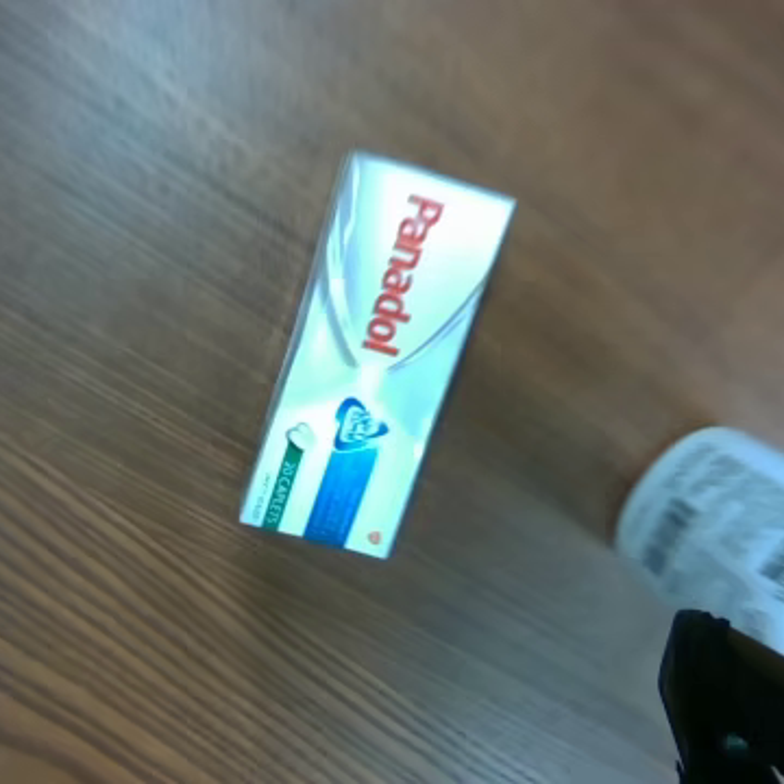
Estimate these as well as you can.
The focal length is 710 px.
For a two-finger grasp, how wide is the white Panadol box?
Answer: 49 millimeters
Give me a length estimate for the white Panadol box.
Answer: 120 millimeters
Guess how far the white Panadol box is from the lens.
Answer: 207 millimeters
